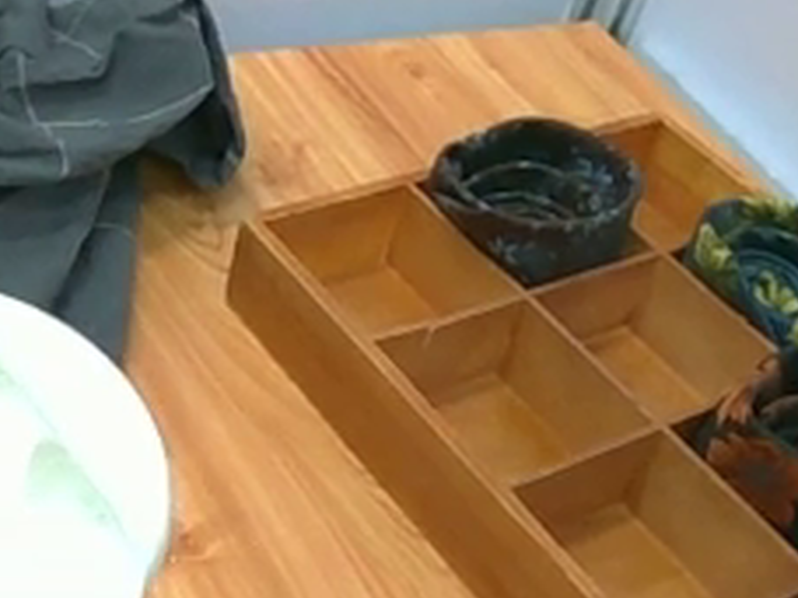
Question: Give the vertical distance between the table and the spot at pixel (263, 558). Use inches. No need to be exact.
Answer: 0

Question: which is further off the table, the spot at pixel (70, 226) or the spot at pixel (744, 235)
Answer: spot at pixel (744, 235)

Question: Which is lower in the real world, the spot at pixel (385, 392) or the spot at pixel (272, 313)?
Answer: spot at pixel (272, 313)

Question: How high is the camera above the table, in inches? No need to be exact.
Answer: 16

